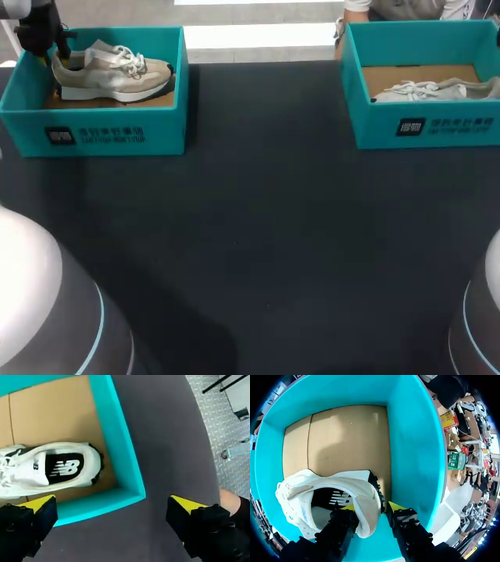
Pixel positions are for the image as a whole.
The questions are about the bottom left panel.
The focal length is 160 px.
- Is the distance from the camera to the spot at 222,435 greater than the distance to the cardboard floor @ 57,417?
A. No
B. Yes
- B. Yes
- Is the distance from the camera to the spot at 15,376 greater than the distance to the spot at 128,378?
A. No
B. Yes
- A. No
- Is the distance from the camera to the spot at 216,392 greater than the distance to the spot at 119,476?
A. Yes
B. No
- A. Yes
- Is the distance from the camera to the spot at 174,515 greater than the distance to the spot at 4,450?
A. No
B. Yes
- A. No
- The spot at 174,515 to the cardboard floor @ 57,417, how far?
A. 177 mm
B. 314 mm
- B. 314 mm
